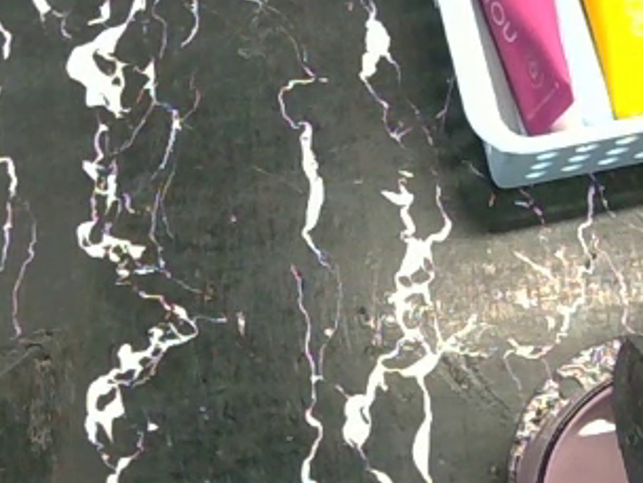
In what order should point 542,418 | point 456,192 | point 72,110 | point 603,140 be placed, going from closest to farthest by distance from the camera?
point 603,140 → point 542,418 → point 456,192 → point 72,110

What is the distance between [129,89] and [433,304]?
0.17m

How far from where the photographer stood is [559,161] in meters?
0.33

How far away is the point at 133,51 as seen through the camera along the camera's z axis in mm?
416

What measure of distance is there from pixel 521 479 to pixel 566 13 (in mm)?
198

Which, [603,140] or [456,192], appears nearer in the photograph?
[603,140]

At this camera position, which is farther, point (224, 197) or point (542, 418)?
point (224, 197)

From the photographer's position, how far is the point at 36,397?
0.448 feet

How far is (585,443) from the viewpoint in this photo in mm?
279

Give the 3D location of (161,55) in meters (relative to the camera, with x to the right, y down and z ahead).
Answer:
(-0.072, -0.084, 0.415)

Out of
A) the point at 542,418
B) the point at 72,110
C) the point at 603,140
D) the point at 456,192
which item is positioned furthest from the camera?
the point at 72,110

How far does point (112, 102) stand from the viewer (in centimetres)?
41.2

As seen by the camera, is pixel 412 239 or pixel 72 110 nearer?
pixel 412 239

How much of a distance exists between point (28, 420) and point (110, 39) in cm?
31.5

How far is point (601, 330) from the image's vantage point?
369 mm

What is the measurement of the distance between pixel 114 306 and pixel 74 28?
0.13 metres

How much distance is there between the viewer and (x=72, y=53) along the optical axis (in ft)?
1.38

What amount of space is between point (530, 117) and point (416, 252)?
0.241ft

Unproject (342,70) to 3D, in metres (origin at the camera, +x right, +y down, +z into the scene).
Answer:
(0.010, -0.075, 0.404)

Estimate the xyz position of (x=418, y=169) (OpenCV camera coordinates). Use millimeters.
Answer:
(42, -31, 391)

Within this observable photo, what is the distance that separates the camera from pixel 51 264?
0.40 m

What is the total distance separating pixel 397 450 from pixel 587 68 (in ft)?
0.59

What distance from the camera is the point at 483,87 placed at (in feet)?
1.01
